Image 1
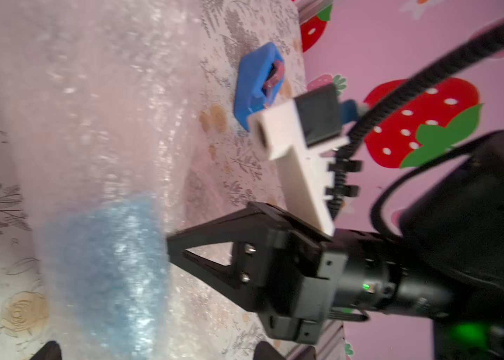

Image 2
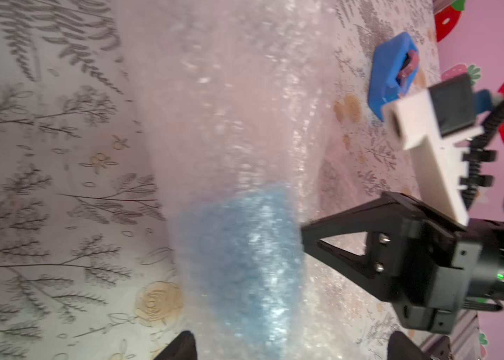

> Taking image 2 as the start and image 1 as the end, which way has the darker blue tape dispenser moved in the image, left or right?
left
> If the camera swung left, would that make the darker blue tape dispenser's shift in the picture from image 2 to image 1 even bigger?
no
